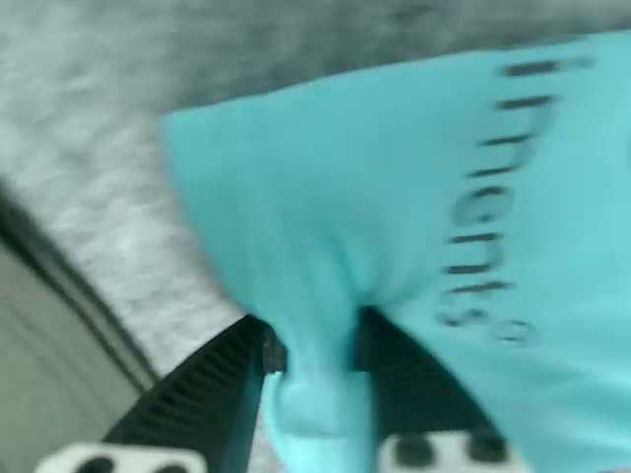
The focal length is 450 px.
how much deeper in the frame is the surface at (475, 206) than the surface at (145, 455)
Answer:
The surface at (475, 206) is farther by 2.5 cm.
How far does the surface at (257, 359) lie from the point of view of this shot?
Answer:
Approximately 11.2 cm.
For the log: distance between the surface at (475, 206) and the surface at (145, 455)?
Answer:
They're about 8.1 cm apart.
Tell me how far into the scene the surface at (419, 448) sits, measured from the camera.
Answer:
The camera is 7.4 cm from the surface at (419, 448).
